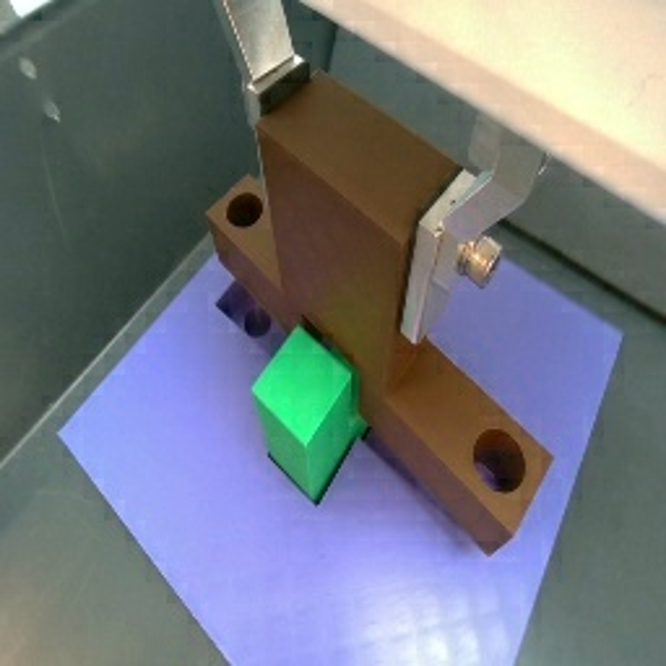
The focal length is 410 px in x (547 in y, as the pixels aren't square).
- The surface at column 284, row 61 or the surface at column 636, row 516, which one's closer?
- the surface at column 284, row 61
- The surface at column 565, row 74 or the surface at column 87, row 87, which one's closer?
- the surface at column 565, row 74
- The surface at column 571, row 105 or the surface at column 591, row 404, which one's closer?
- the surface at column 571, row 105
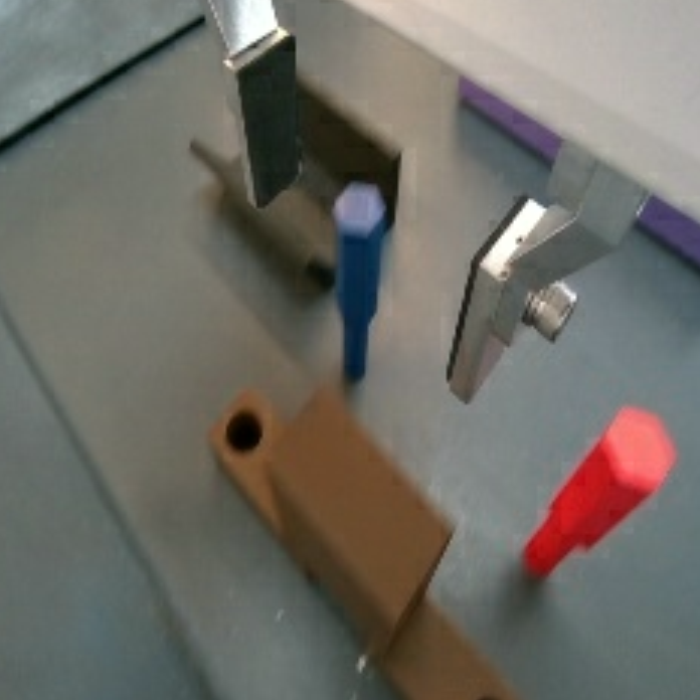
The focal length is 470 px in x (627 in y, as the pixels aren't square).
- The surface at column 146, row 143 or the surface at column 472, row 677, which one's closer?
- the surface at column 472, row 677
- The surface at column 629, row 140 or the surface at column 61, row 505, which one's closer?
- the surface at column 629, row 140
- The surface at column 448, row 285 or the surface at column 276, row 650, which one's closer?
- the surface at column 276, row 650
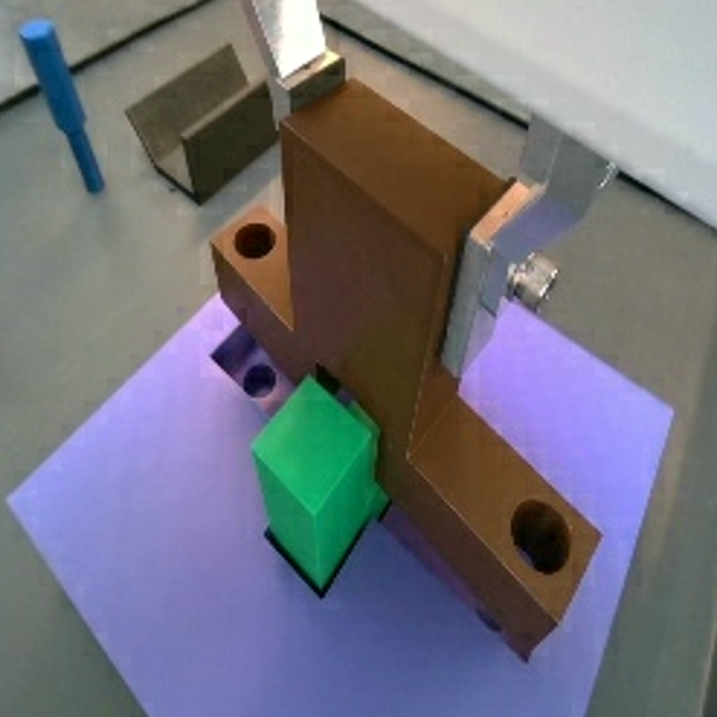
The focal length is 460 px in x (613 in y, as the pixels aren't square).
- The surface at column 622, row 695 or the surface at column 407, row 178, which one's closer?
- the surface at column 407, row 178
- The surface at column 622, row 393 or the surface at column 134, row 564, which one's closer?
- the surface at column 134, row 564
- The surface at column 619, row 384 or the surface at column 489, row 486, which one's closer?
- the surface at column 489, row 486
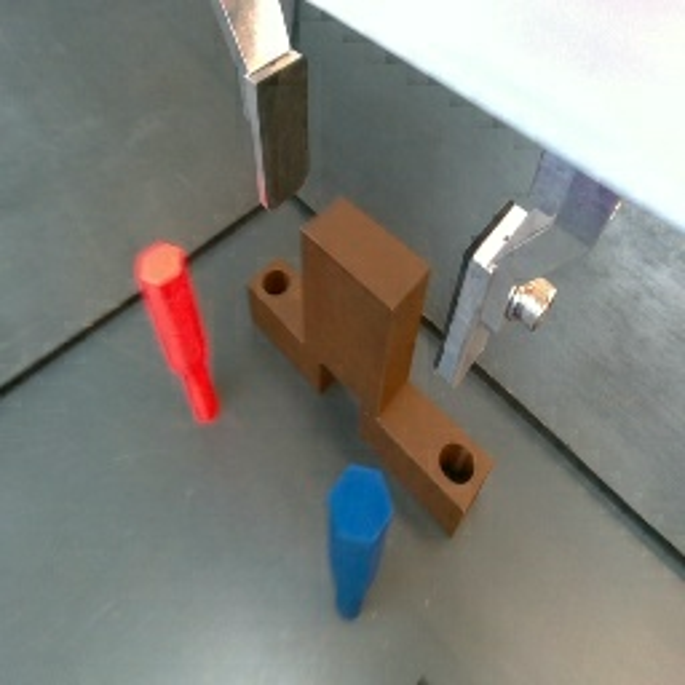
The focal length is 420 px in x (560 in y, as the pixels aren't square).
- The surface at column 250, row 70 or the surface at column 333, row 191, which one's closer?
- the surface at column 250, row 70
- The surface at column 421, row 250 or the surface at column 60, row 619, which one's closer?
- the surface at column 60, row 619
